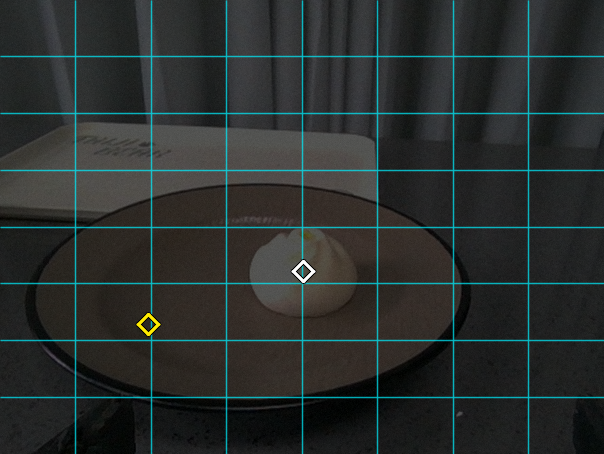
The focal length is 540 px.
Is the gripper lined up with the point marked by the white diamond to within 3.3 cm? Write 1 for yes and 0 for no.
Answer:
0
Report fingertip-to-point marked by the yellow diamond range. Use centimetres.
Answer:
19.9
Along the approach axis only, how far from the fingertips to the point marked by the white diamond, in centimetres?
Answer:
16.6
